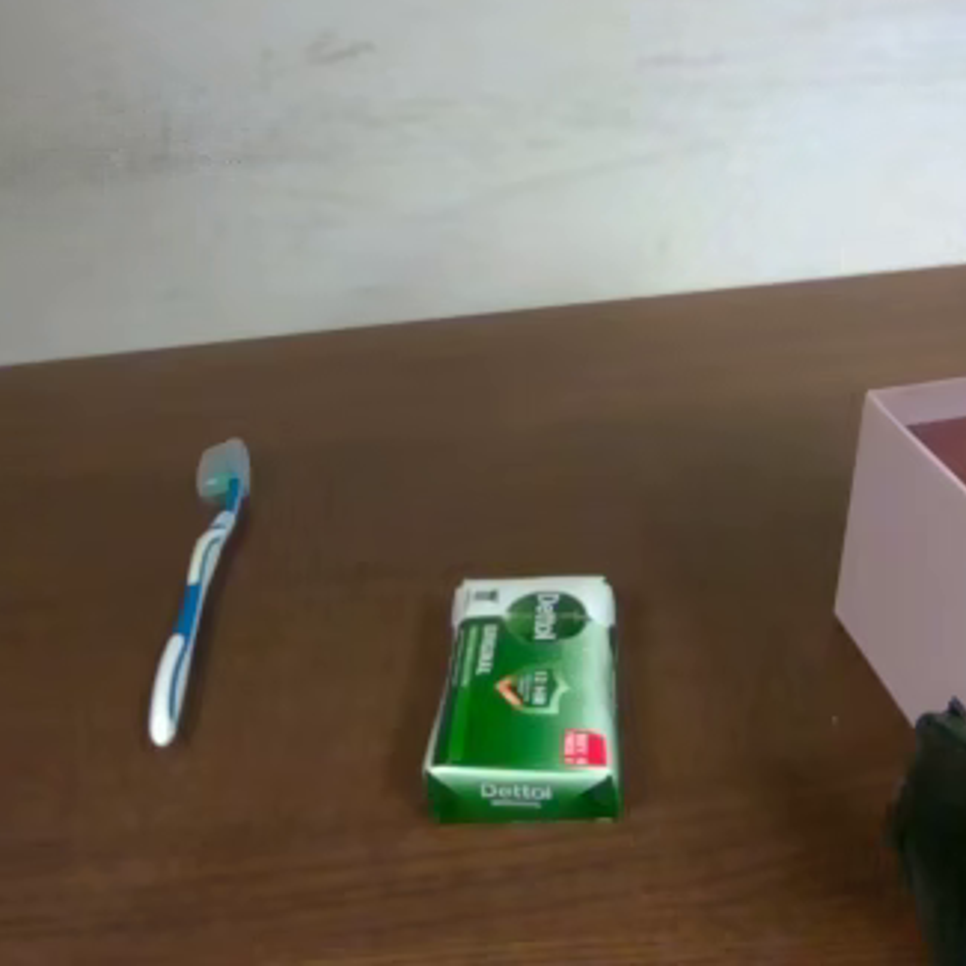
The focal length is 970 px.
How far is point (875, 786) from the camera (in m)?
0.287
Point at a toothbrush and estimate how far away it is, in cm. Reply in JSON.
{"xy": [224, 477], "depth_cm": 46.2}
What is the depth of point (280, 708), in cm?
34.0
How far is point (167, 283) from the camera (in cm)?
61.1
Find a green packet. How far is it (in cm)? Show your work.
Pixel: (521, 747)
Endpoints: (442, 702), (614, 697)
Size in the image = √((614 - 442)² + (702 - 697)²) = 172 px
Actual size ≈ 5.3 cm
Distance from the camera = focal length × actual size / size in the image = 970 × 5.3 / 172 = 29.9 cm
